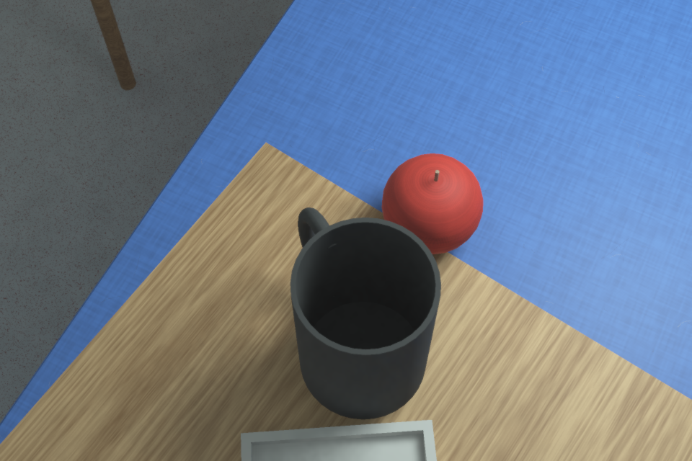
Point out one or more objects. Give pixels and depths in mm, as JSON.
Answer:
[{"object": "mug", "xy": [362, 309], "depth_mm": 633}]

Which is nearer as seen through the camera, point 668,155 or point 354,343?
point 354,343

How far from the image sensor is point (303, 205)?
674 millimetres

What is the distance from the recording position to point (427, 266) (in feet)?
1.758

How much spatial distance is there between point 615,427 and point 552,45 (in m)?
0.301

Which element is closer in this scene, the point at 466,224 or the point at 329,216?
the point at 466,224

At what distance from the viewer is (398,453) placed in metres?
0.589

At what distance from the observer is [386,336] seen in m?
0.624

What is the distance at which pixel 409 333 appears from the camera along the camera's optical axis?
625mm

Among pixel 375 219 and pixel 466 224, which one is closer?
pixel 375 219

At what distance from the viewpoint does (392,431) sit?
58.8cm

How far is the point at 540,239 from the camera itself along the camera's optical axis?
0.662m

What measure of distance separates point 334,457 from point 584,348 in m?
0.178

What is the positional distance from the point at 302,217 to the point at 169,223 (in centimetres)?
13.8

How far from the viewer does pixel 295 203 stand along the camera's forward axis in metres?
0.675

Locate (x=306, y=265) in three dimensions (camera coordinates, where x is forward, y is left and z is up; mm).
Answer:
(543, 22, -20)

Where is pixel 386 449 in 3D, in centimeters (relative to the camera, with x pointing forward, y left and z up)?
(59.0, -2.5, -13.4)

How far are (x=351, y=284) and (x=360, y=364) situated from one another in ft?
0.336
